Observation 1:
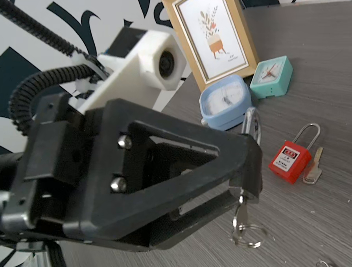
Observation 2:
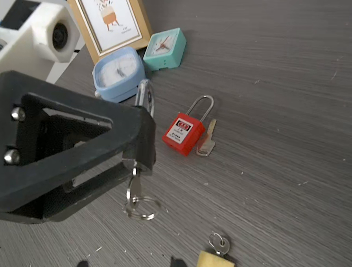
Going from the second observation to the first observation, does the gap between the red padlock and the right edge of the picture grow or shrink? Shrink
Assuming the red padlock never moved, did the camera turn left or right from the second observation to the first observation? Left
